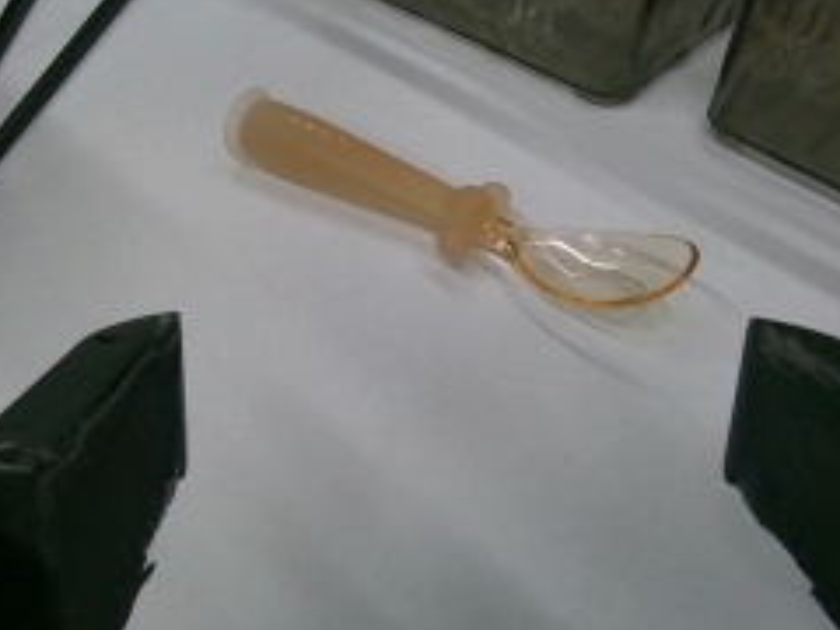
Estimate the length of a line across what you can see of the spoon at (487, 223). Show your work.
Actual span ≈ 12.9 cm
Edges: (227, 132), (673, 288)
Apparent span = √((673 − 227)² + (288 − 132)²) = 472 px
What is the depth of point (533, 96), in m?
0.232
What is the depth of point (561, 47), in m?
0.224
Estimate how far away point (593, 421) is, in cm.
15.8
